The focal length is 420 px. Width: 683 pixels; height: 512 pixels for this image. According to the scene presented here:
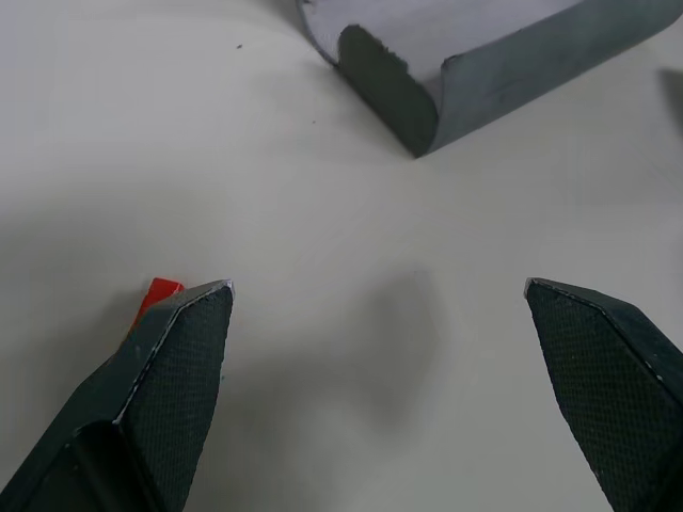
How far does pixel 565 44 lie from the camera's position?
0.509ft

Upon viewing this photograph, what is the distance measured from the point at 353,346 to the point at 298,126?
83 mm

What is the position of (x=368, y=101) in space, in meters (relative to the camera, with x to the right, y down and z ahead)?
(0.011, -0.061, 0.162)

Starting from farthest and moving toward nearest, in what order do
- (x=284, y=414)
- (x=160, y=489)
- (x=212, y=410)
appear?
(x=284, y=414)
(x=212, y=410)
(x=160, y=489)

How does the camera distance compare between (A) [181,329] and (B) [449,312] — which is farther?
(B) [449,312]

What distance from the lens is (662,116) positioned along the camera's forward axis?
0.595ft

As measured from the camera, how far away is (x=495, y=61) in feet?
0.438

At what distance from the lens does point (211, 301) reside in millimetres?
88

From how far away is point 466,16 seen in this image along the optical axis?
194 millimetres

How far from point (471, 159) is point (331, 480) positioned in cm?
11.8

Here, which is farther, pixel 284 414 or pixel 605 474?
pixel 284 414

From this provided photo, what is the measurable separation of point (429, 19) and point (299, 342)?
15.9cm

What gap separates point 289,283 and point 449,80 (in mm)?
78

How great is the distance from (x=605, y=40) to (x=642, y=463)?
0.583 ft

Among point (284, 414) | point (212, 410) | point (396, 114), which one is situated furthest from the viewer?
point (396, 114)

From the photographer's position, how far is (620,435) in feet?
0.221

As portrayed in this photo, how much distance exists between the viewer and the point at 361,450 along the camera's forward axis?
0.107 meters

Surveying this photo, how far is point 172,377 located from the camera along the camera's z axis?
68mm

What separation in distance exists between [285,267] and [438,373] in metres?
0.054

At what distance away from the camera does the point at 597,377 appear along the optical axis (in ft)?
0.241

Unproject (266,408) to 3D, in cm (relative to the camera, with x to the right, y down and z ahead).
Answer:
(-1.9, 3.8, 10.7)

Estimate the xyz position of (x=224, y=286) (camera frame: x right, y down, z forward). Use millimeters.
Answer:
(-26, 6, 94)

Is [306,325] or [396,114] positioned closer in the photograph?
[306,325]
